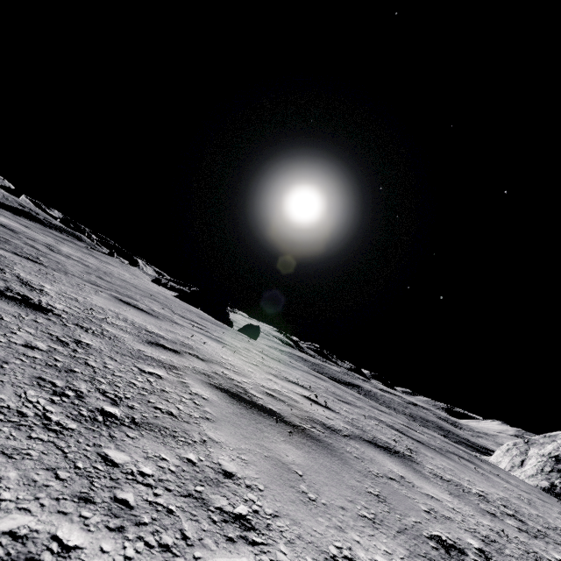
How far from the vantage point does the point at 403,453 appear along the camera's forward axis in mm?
3424

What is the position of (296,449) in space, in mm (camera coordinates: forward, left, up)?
(1926, -111, -1158)

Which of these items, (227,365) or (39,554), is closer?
(39,554)

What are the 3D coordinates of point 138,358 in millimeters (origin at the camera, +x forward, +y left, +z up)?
(2342, 1189, -655)

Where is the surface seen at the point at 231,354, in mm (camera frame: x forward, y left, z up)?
(5066, 879, -1338)

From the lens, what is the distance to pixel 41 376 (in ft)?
4.54

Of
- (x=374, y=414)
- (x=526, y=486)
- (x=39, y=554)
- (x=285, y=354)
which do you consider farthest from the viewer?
(x=285, y=354)

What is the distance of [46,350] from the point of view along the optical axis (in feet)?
5.63

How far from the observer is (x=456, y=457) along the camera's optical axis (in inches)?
215

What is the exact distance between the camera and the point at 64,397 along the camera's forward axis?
1.29m

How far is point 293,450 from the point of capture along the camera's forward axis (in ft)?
6.18

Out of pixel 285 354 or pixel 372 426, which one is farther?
pixel 285 354

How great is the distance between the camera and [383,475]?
7.18ft

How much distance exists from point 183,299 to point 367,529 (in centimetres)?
4362

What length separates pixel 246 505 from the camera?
1114mm

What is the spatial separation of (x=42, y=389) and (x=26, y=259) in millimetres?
5808

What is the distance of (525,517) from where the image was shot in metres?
3.11

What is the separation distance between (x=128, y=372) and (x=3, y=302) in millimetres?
1274

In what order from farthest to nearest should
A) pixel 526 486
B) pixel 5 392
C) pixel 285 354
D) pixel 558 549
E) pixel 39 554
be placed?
1. pixel 285 354
2. pixel 526 486
3. pixel 558 549
4. pixel 5 392
5. pixel 39 554

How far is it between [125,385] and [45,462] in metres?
0.86

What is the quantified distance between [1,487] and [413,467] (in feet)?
11.1

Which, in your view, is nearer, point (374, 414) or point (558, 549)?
point (558, 549)

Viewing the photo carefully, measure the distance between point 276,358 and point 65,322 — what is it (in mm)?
7016
